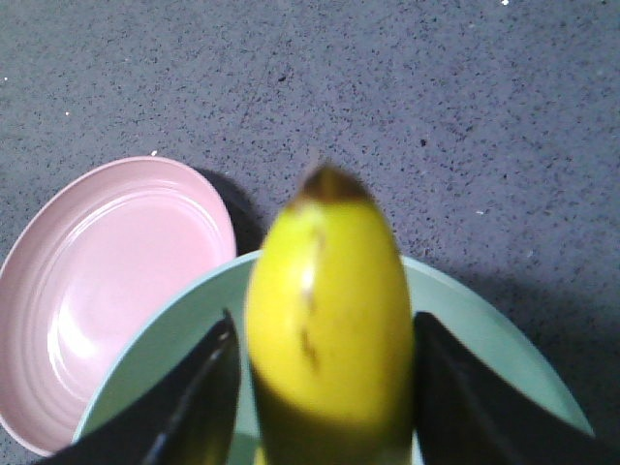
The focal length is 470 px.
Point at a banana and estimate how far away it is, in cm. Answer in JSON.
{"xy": [330, 329], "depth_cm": 9.1}
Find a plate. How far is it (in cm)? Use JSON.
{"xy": [130, 232], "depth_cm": 34.7}
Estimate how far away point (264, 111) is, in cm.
35.8
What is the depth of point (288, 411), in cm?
9.6
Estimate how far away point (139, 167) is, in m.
0.350
